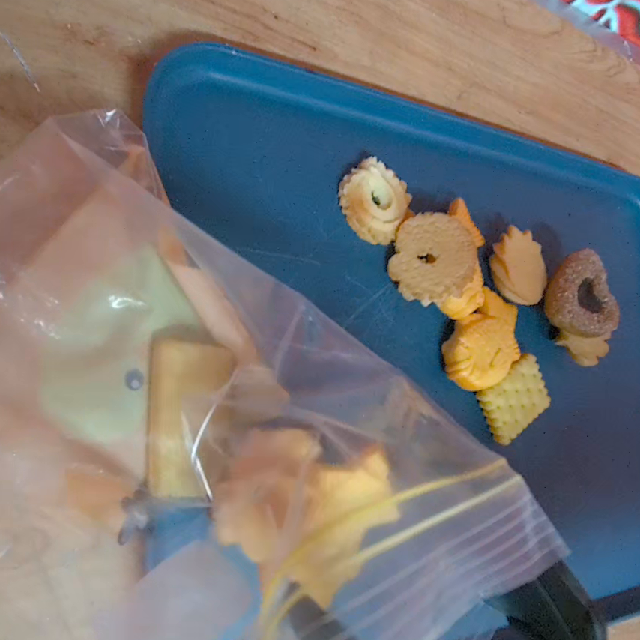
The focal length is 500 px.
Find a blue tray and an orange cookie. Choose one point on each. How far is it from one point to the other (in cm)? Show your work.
Blue tray: at (260, 129), depth ≈ 23.3 cm
Orange cookie: at (435, 269), depth ≈ 24.5 cm
Gap in the image plane ≈ 10.3 cm
Depth gap = 24.5 - 23.3 = 1.2 cm
Straight-line distance = √(gap in the image plane² + depth gap²) = √(10.3² + 1.2²) = 10.4 cm
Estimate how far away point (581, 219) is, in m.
0.336
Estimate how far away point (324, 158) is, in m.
0.247
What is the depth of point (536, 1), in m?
0.344
